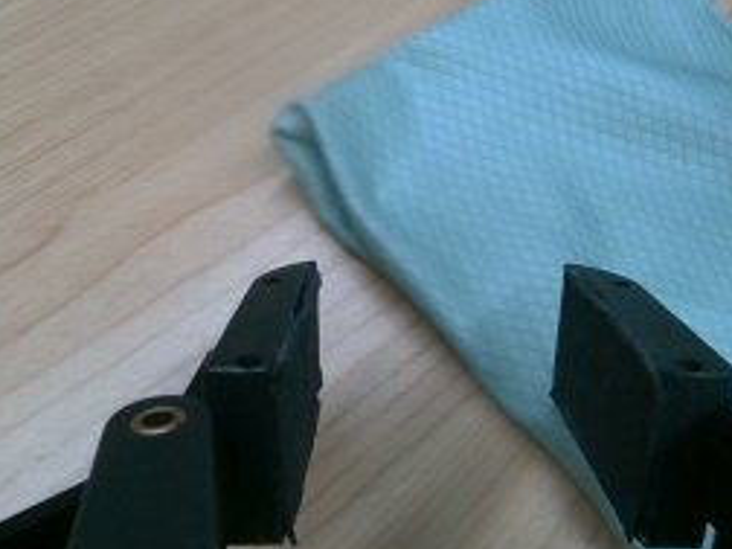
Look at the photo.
Input: The spot at (x=137, y=486) closer than the spot at (x=527, y=277)? Reply YES or NO.
Output: YES
Input: I'm wondering how far the spot at (x=24, y=300) is from the spot at (x=190, y=477). [centimeters] Leave out the unit.
Output: 8.5
Input: Is the spot at (x=190, y=477) set back farther from the camera than the spot at (x=24, y=300)? Reply YES or NO.
Output: NO
Input: Check if the spot at (x=614, y=352) is closer to camera than the spot at (x=640, y=13). Reply YES or NO.
Output: YES
Input: Estimate the real-world distance between the spot at (x=640, y=13) and the spot at (x=294, y=413). [centimeters] Leave out the unit.
Output: 13.8
Input: Please determine how far apart the spot at (x=614, y=352) and the spot at (x=137, y=486) are. [centimeters] Leave out the unit.
Output: 5.6
